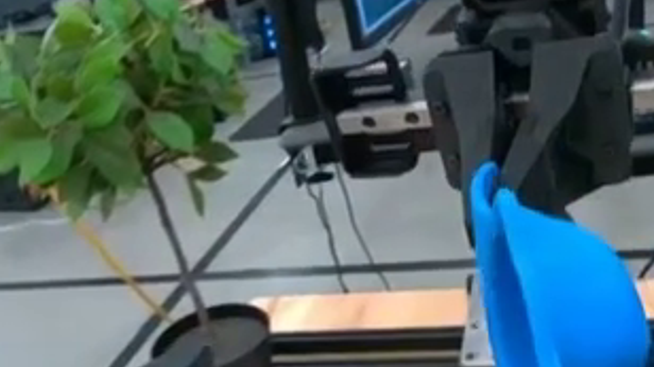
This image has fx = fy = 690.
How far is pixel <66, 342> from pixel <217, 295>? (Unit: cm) 60.8 centimeters.
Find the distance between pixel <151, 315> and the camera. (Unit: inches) 110.7 inches.
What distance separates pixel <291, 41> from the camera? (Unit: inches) 42.5 inches.
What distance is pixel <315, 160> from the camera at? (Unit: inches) 45.4 inches.
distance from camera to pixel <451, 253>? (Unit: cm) 276.6 centimeters.
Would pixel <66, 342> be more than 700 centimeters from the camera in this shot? No.
